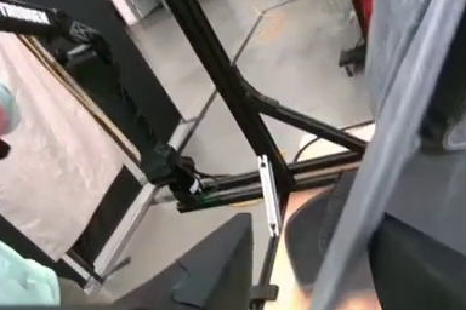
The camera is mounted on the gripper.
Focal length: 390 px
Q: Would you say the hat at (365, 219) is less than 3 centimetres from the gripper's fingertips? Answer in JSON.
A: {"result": true}
